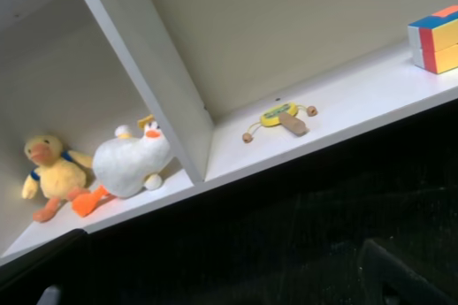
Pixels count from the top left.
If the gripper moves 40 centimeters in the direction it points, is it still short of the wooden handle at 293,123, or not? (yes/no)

No.

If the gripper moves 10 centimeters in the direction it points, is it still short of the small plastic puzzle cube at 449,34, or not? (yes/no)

Yes.

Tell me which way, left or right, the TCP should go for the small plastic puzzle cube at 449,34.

Right.

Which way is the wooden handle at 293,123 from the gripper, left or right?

Right.

